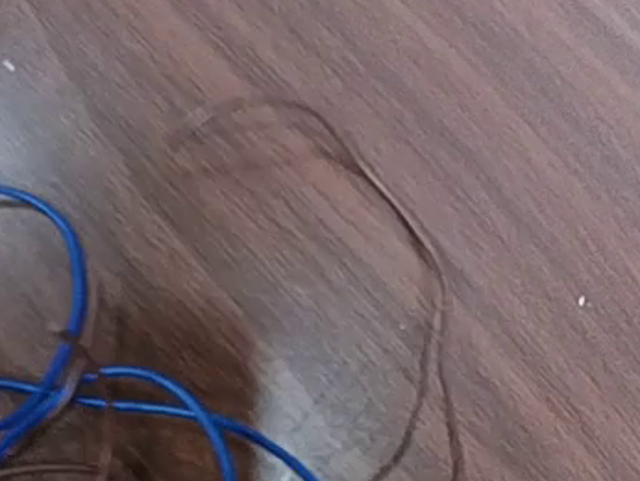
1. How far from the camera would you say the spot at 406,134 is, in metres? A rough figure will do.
0.15 m
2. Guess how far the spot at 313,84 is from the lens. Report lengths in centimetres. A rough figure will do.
15 cm
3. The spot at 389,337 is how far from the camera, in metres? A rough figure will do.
0.13 m
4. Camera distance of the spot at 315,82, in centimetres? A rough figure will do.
15 cm
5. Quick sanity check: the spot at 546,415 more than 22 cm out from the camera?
no
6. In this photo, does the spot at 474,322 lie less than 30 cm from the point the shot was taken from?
yes
